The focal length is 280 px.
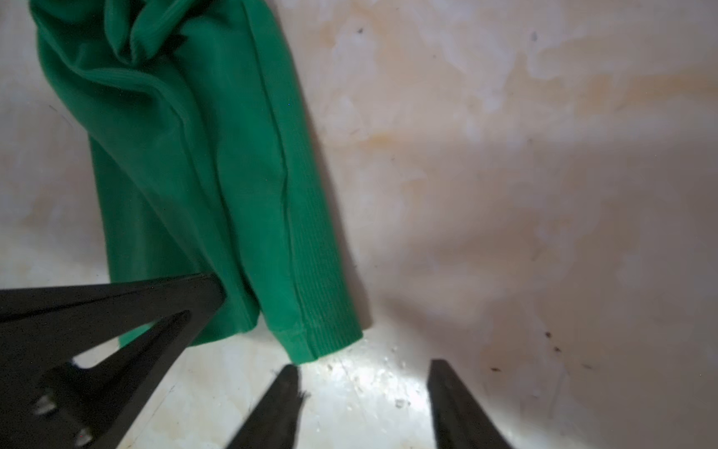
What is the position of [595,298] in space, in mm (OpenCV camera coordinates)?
(79, 23, 93)

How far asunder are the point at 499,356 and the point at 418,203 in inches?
2.48

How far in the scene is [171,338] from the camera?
12.8cm

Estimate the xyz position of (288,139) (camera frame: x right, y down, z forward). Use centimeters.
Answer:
(-3.3, -3.8, 13.4)

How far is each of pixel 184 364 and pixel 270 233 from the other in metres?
0.115

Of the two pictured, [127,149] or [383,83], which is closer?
[383,83]

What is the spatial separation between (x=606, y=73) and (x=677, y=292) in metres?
0.069

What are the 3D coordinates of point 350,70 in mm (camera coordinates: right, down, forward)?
(-4, -67, 130)

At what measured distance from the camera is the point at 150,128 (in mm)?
153

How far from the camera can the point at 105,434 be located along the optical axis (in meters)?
0.108

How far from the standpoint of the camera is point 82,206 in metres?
0.228

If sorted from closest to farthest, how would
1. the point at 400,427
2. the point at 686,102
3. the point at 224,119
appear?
1. the point at 686,102
2. the point at 400,427
3. the point at 224,119

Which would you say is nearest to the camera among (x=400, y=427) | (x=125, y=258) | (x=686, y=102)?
(x=686, y=102)

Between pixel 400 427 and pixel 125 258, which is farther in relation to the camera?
pixel 125 258

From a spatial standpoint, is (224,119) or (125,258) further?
(125,258)

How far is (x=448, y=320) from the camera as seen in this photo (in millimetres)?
112

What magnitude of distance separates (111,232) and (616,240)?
0.878 ft

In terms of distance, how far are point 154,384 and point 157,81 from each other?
0.462ft

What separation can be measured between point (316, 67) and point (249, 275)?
100mm

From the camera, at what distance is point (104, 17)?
16.8cm

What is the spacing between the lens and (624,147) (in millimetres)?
89

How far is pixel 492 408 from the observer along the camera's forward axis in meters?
0.105

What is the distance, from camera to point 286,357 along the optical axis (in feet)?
0.476
